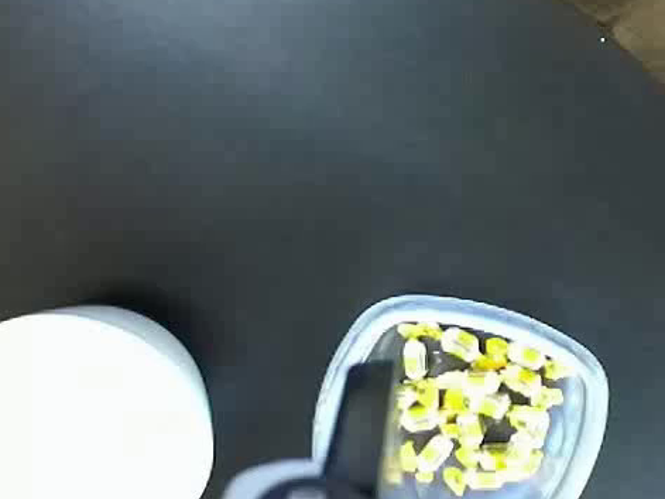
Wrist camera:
[request] In this photo, does pixel (304, 229) lie less than 40 centimetres from the point the shot was taken from? (Y/N)
[reply] N.
[request] depth of pixel (655, 12)
No need to be exact. Say it as you would aloud.
[reply] One hundred twenty-five centimetres.
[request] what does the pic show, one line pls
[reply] A wrist-camera view of a dark table with a white rounded object and a rounded-corner container of small yellow pieces, with part of the gripper at the bottom edge.
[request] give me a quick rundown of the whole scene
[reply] A dark tabletop fills most of the view, with a plain white rounded object at the lower left. At the lower right is a pale, see-through-looking container holding lots of small yellow and whitish pieces. Part of the gripper, dark and blurry, pokes in at the bottom and overlaps the container's left side.
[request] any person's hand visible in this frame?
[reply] No, there's no hand in view.
[request] What's the depth to the sweets at (480, 410)? No need to be exact. Say it as you would aloud.
[reply] Sixty-six centimetres.
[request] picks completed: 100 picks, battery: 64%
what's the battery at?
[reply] The battery is at 64%.
